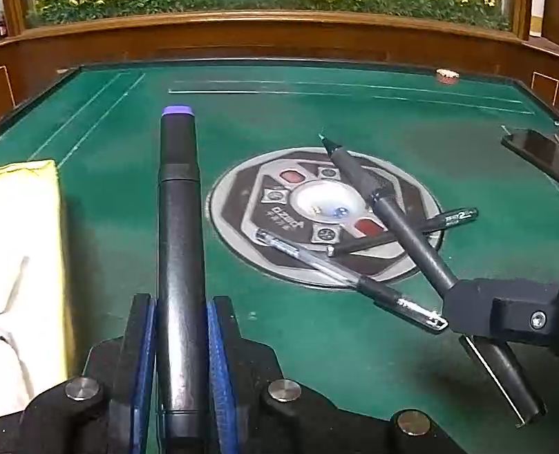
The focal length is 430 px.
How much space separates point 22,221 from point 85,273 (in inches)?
2.92

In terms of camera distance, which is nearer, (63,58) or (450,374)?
(450,374)

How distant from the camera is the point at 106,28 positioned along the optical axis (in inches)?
46.69

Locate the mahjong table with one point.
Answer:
[530,273]

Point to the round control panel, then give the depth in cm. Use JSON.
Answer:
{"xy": [281, 204], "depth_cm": 34.5}

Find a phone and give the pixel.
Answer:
[557, 169]

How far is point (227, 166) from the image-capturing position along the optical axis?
39.2 centimetres

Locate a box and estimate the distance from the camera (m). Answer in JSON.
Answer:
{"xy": [19, 245], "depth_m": 0.270}

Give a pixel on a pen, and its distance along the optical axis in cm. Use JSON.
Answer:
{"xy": [399, 224], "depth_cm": 16.9}

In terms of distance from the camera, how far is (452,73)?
64.6 centimetres

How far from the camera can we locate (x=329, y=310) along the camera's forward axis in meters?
0.257

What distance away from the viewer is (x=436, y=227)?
323mm

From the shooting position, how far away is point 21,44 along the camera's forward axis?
3.934 ft

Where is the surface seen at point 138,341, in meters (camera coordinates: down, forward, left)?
(0.027, 0.094, 0.032)

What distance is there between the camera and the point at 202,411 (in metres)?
0.101

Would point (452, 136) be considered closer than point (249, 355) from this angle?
No

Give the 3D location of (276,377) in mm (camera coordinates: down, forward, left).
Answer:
(33, 90, -1)

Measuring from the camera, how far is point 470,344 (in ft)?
0.472

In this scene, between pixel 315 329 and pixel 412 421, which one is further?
pixel 315 329

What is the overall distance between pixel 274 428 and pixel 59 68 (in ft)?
5.044

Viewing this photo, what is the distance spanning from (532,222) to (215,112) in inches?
14.84

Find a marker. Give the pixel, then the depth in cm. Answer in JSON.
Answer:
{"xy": [181, 273], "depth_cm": 12.0}

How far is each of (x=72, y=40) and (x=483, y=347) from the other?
1478 millimetres
